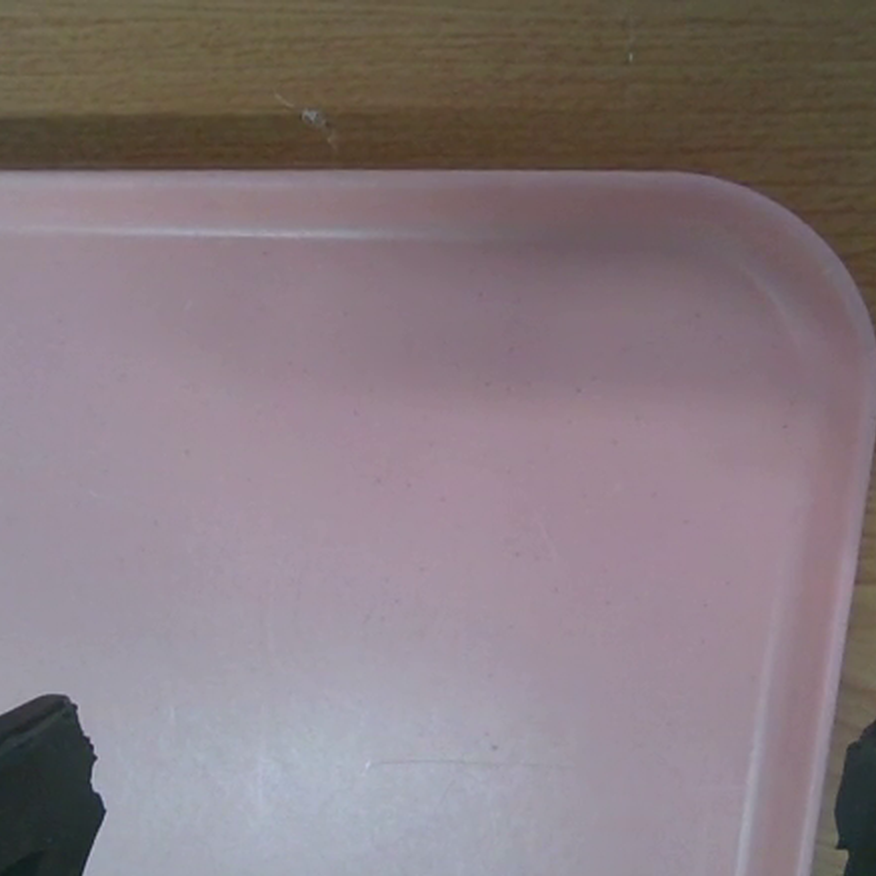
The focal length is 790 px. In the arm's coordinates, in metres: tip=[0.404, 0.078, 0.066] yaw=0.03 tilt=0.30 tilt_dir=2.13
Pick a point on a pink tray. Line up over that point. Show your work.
Pink tray: at (415, 509)
Where the gripper would land: (517, 607)
Error right in the image ≈ -0.019 m
Error up in the image ≈ 0.018 m
Image right, in the arm's axes = (cos(yaw), sin(yaw)) = (cos(0.03), sin(0.03)) = (1.000, 0.030)
Image up, in the arm's axes = (-sin(yaw), cos(yaw)) = (-0.030, 1.000)
Move = error right × image right + error up × image up = -0.019 × (1.000, 0.030) + 0.018 × (-0.030, 1.000) = (-0.020, 0.017) m
Target = tip + move = (0.404, 0.078) + (-0.020, 0.017) = (0.384, 0.095) m
Length of the move = √((-0.020)² + 0.017²) = 0.026 m
Lined up before the move (within 0.02 m)? 0.026 ≥ 0.02, so no
